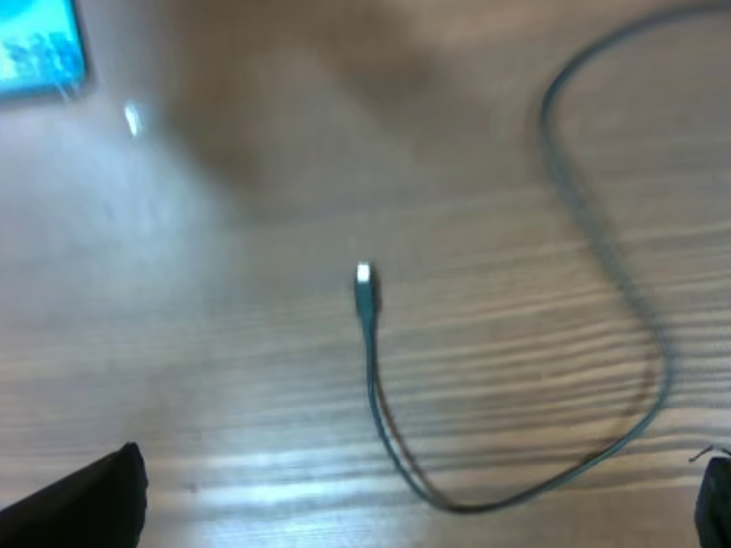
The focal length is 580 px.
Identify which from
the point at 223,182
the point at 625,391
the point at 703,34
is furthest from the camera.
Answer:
the point at 223,182

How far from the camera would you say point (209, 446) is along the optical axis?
39.0 centimetres

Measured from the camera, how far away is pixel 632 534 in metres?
0.326

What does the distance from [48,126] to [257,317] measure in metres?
0.183

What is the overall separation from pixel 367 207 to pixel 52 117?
0.214 metres

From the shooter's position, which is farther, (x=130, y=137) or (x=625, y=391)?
(x=130, y=137)

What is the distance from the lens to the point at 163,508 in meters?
0.406

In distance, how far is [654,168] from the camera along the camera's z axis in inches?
11.64

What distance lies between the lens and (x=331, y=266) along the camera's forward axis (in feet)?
1.149

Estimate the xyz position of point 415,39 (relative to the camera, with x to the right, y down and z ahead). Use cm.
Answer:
(2.8, -13.1, 31.9)

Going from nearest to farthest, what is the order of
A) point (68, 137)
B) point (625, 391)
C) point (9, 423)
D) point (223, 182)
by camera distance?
point (625, 391) < point (223, 182) < point (68, 137) < point (9, 423)

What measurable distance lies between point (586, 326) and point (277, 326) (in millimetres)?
187

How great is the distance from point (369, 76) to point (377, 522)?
0.900 feet

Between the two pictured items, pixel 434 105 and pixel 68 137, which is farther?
pixel 68 137

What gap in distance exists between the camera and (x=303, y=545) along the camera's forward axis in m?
0.383

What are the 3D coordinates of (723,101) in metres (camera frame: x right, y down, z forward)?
(0.188, -0.091, 0.282)

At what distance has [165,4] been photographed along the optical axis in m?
0.354

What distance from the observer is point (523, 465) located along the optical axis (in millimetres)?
337

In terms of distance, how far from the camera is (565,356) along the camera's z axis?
0.322m

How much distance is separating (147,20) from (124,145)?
0.077 meters

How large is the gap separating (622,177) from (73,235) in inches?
13.49

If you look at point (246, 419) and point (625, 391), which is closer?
point (625, 391)

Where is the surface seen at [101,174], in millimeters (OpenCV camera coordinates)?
(-166, -64, 381)
